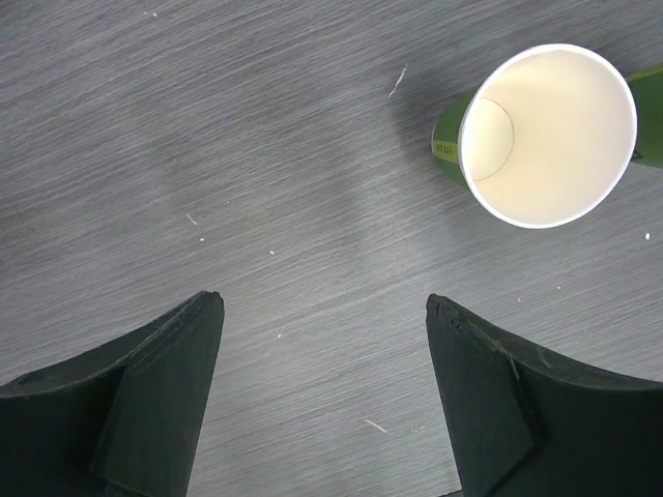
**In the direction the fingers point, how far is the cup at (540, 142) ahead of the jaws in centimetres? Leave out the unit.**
14.6

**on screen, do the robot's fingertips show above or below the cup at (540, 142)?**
below

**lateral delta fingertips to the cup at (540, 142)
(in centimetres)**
right 14.4

